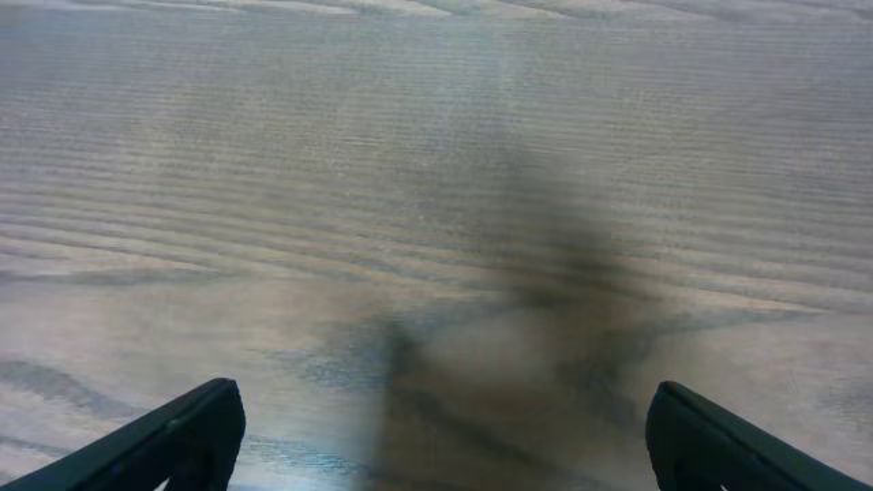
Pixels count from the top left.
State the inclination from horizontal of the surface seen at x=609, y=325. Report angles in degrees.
0
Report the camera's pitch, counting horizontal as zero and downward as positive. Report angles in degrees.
64
